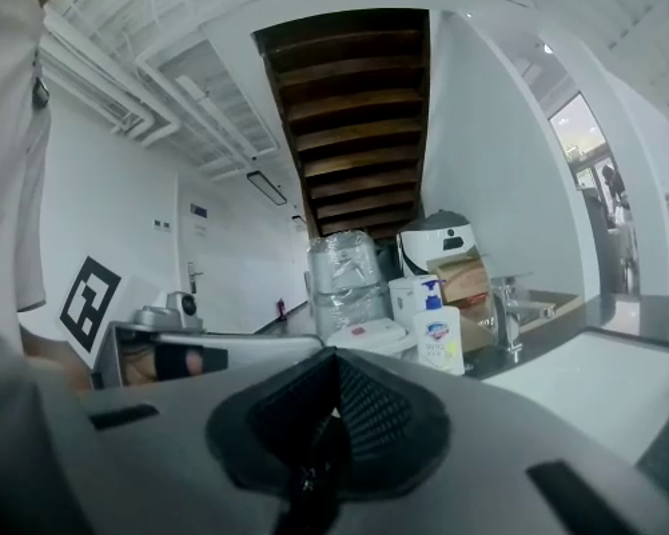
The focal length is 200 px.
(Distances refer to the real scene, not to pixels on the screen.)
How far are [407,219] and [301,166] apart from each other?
1.441 metres

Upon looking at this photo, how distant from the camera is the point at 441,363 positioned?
338mm

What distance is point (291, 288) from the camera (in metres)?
4.826

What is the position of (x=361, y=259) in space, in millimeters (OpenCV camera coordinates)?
(193, -57, 1448)

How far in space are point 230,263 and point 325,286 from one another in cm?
179.9

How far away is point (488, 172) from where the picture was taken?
1047 millimetres

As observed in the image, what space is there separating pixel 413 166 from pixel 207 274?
2.635m

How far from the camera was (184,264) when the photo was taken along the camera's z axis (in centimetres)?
183.7

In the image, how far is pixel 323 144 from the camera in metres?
1.592

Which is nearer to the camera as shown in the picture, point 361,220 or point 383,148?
point 383,148

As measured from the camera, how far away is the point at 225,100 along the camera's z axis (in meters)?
1.427

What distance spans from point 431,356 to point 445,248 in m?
1.125

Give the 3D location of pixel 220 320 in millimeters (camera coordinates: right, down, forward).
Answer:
(-1374, 659, 2264)

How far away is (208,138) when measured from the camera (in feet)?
5.477

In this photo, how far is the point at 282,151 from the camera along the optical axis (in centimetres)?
226.3

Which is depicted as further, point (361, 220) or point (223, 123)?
point (361, 220)

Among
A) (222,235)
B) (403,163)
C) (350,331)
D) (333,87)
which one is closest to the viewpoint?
(350,331)

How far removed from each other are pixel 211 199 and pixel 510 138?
3076mm

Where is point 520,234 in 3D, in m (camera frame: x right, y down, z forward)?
(1.098, -0.180, 0.914)

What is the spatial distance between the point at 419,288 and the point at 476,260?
0.440 metres

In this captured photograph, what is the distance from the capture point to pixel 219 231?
2.493 meters

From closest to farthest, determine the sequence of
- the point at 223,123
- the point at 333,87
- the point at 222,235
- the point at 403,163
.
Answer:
the point at 333,87
the point at 223,123
the point at 403,163
the point at 222,235

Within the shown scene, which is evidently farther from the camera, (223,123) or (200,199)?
(200,199)
